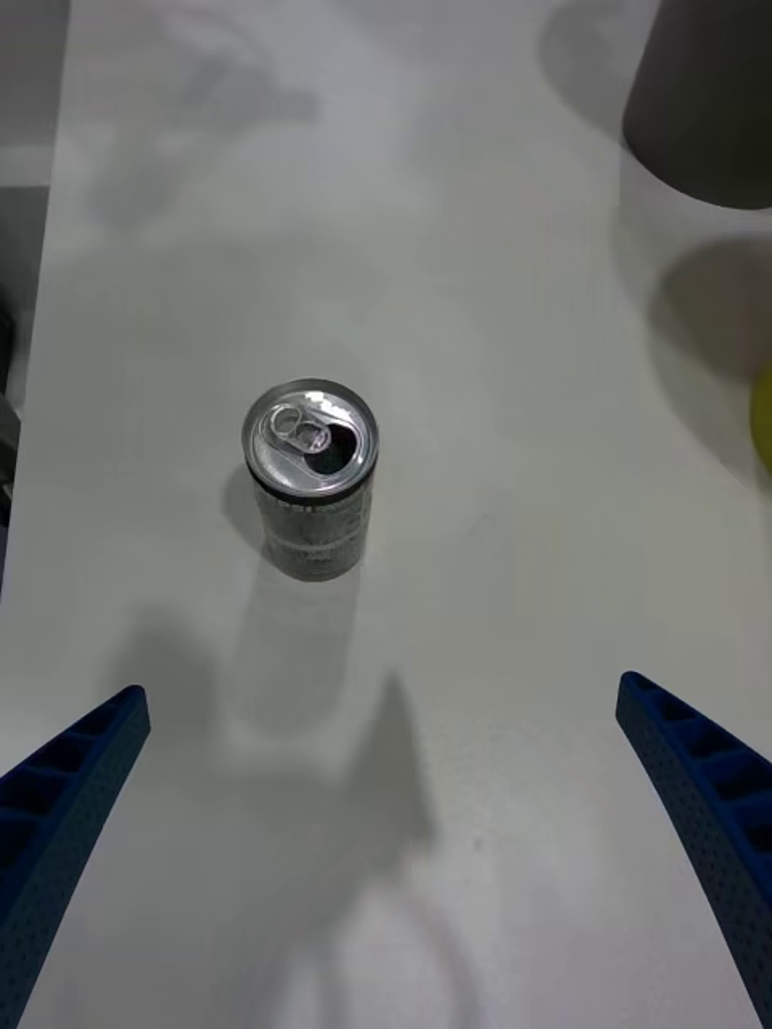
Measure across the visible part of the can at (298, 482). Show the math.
Real span ≈ 4.6 cm
Opposite edges: (256, 492), (375, 464)
Apparent span = √((375 − 256)² + (492 − 464)²) = 122 px
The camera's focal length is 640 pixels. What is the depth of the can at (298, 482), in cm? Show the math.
Depth = focal length × real span ÷ apparent span = 640 × 4.6 ÷ 122 = 24.1 cm
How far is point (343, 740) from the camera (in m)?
0.290
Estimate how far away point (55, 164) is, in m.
0.417
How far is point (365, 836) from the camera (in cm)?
27.5
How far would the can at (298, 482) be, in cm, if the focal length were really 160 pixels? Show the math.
Depth = focal length × real span ÷ apparent span = 160 × 4.6 ÷ 122 = 6.0 cm
